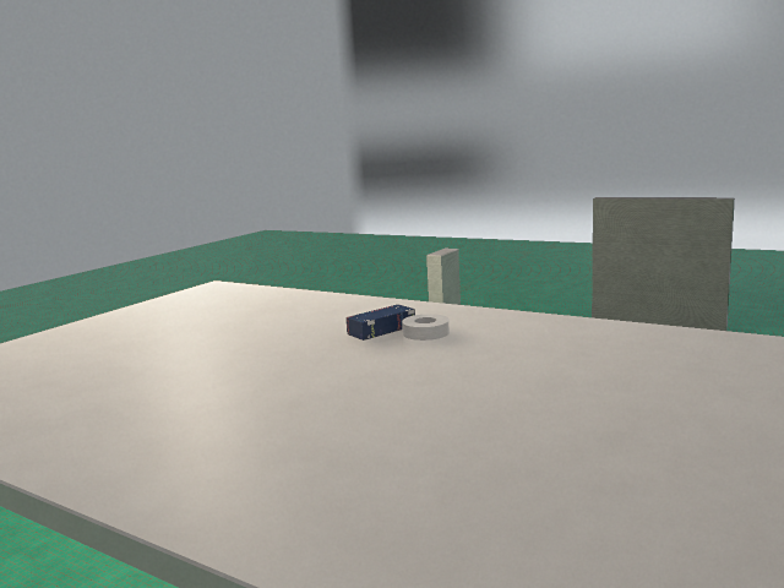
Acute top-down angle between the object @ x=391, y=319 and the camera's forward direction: 54 deg
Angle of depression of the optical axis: 14 deg
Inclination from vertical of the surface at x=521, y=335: 90 deg
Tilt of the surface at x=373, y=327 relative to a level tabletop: 89 deg
